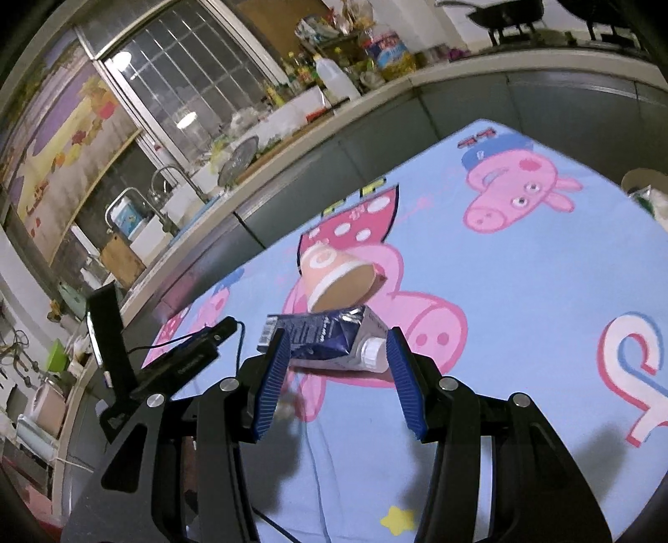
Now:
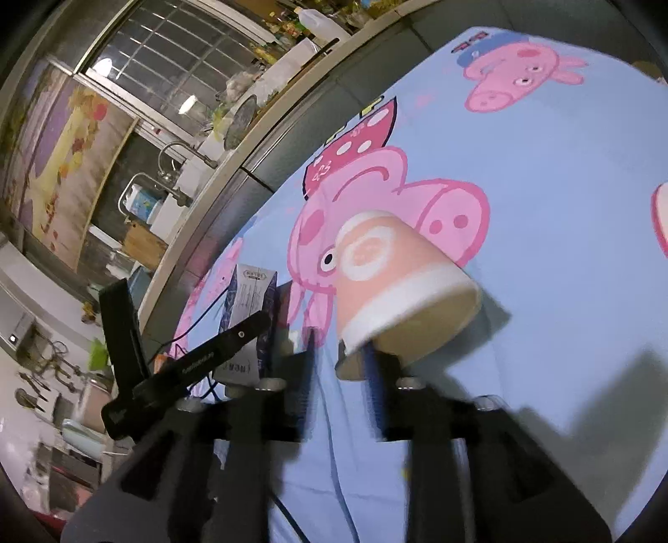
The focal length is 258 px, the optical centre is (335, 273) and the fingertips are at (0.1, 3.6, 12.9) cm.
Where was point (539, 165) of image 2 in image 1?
[514, 297]
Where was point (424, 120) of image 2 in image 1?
[423, 225]
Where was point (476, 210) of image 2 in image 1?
[457, 331]
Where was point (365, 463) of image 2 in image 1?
[351, 509]
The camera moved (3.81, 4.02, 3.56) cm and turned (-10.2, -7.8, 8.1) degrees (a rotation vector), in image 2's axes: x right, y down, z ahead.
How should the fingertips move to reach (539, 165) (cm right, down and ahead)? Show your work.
In image 1: (514, 297)
Lens distortion: too large to triangulate
Depth ≈ 12.1 cm
Right of the camera ≈ 13.7 cm
Down from the camera ≈ -7.3 cm
From the fingertips = (right, down, depth) - fingertips = (13.7, -7.3, 12.1) - (0.1, 3.6, 12.9) = (13.6, -10.9, -0.8) cm
Between the fingers? no
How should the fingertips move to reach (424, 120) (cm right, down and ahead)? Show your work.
In image 1: (423, 225)
Lens distortion: too large to triangulate
Depth ≈ 23.8 cm
Right of the camera ≈ 9.9 cm
Down from the camera ≈ -17.0 cm
From the fingertips = (right, down, depth) - fingertips = (9.9, -17.0, 23.8) - (0.1, 3.6, 12.9) = (9.8, -20.6, 10.9) cm
Between the fingers? no
